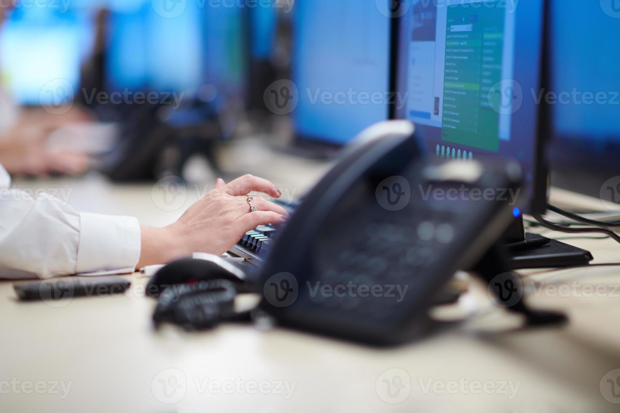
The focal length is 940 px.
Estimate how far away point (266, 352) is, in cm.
82.4
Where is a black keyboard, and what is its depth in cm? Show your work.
Location: (260, 240)
Edges: (243, 257), (295, 201)
Apparent size = √((295 − 243)² + (257 − 201)²) = 76 px
Real size ≈ 8.9 cm
Distance = focal length × real size ÷ apparent size = 940 × 8.9 ÷ 76 = 110.1 cm
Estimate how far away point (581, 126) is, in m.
1.027
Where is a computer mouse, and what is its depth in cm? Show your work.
Location: (196, 274)
Edges: (149, 281), (241, 269)
Apparent size = √((241 − 149)² + (281 − 269)²) = 93 px
Real size ≈ 8.8 cm
Distance = focal length × real size ÷ apparent size = 940 × 8.8 ÷ 93 = 88.9 cm
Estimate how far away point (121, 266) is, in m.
1.052
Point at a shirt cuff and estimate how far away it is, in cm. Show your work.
Location: (107, 245)
Edges: (76, 260), (139, 231)
Apparent size = √((139 − 76)² + (260 − 231)²) = 69 px
Real size ≈ 7.7 cm
Distance = focal length × real size ÷ apparent size = 940 × 7.7 ÷ 69 = 104.9 cm
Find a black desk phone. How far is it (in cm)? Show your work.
Location: (384, 237)
Edges: (270, 314), (513, 163)
Apparent size = √((513 − 270)² + (314 − 163)²) = 286 px
Real size ≈ 24.2 cm
Distance = focal length × real size ÷ apparent size = 940 × 24.2 ÷ 286 = 79.5 cm
